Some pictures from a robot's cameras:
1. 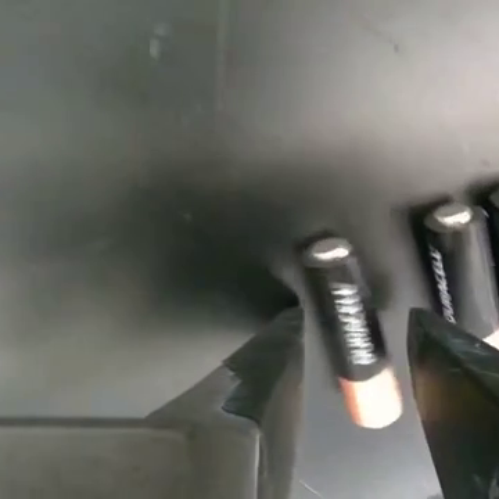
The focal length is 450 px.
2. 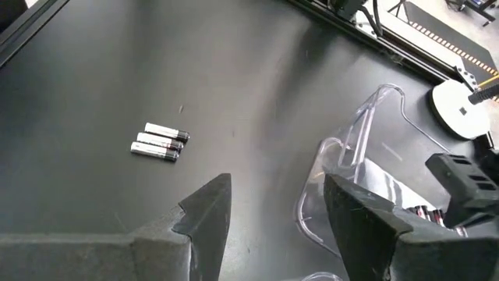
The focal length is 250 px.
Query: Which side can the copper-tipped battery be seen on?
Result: Left
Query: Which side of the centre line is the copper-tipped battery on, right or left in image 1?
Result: Right
